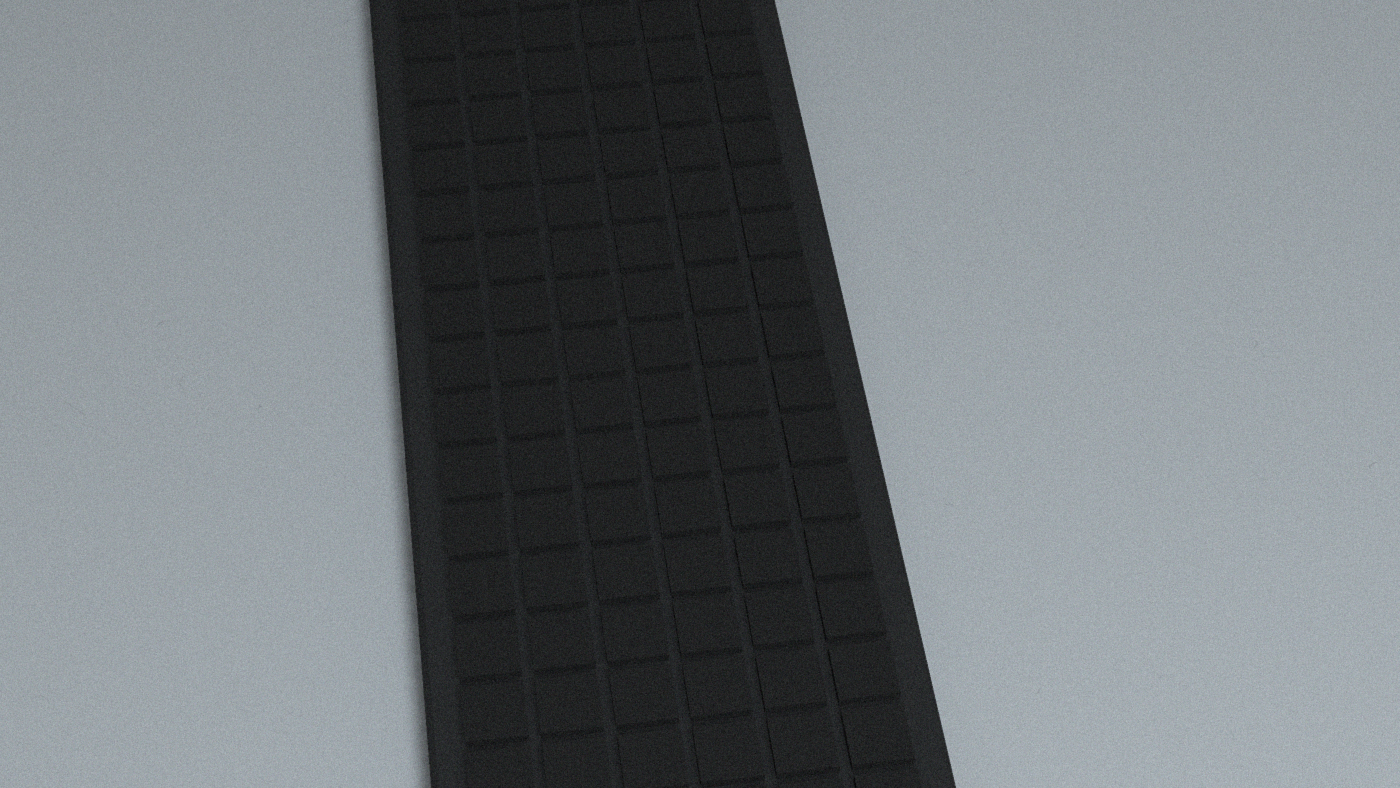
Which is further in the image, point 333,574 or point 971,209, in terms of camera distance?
point 971,209

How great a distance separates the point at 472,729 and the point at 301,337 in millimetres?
154

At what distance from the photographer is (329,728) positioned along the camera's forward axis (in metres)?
0.626

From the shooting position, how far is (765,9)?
0.776 metres

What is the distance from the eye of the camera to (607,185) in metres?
0.723

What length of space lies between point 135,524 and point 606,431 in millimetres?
132

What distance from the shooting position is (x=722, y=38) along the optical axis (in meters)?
0.763

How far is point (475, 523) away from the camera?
64.6cm

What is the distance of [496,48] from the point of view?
2.491 ft

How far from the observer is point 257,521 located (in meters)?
0.666

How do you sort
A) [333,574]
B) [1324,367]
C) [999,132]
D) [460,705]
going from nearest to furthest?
[460,705], [333,574], [1324,367], [999,132]

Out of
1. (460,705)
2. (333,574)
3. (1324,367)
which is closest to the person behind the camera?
(460,705)

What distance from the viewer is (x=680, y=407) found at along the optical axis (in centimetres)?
67.1

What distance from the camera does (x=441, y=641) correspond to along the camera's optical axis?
0.627m

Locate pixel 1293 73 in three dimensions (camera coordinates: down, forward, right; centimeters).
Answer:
(-10.4, 78.1, 19.2)

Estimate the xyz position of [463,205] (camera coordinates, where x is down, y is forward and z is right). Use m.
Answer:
(-0.056, 0.718, -0.070)

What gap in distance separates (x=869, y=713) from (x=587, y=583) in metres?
0.083

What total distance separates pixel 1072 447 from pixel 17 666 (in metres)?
0.295

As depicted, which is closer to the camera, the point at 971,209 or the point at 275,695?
the point at 275,695

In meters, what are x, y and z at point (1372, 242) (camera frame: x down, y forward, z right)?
(-0.046, 0.736, 0.205)

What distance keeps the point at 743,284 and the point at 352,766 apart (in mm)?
182

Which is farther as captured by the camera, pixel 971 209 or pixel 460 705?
pixel 971 209

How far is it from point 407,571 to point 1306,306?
0.278m
